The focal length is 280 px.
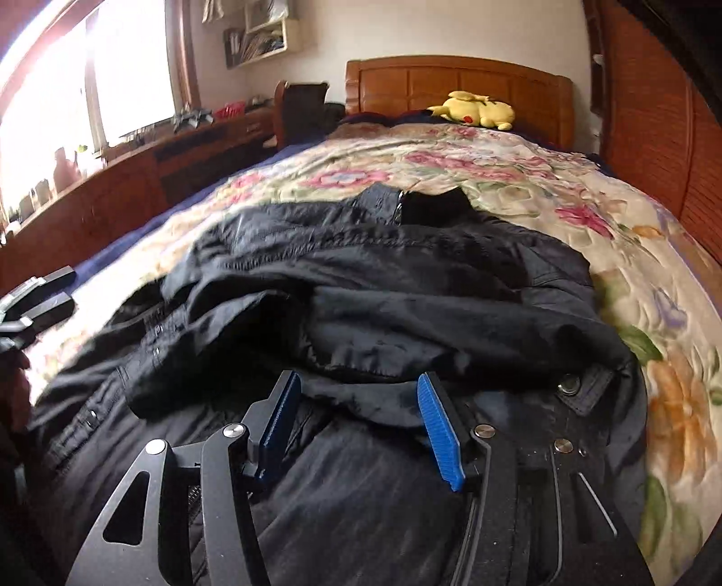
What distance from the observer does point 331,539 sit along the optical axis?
94 millimetres

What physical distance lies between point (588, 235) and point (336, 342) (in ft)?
1.45

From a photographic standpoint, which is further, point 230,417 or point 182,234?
point 182,234

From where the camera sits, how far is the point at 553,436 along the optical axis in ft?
0.35

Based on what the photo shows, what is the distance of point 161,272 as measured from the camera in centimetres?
34.5

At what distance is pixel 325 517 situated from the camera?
0.340 feet

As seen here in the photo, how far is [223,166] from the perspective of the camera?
1300mm

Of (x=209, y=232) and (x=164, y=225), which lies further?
(x=164, y=225)

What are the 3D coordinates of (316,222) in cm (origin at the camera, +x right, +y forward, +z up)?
(-5.8, 36.6, 11.4)

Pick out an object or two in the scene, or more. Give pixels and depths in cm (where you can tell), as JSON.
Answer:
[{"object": "yellow plush toy", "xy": [474, 110], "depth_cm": 106.6}, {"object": "long wooden bench", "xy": [135, 176], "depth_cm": 79.5}, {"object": "bright window", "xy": [90, 81]}]

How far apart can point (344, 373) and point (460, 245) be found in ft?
0.49

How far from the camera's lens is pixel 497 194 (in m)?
0.46

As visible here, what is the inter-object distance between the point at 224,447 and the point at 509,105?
1794 millimetres

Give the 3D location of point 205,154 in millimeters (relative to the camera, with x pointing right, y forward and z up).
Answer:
(-804, 1146, 796)

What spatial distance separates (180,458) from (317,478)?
81 mm

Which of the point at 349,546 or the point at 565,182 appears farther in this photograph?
the point at 565,182

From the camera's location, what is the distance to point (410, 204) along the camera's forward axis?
32.8 cm

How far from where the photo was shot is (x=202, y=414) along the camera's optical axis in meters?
0.16
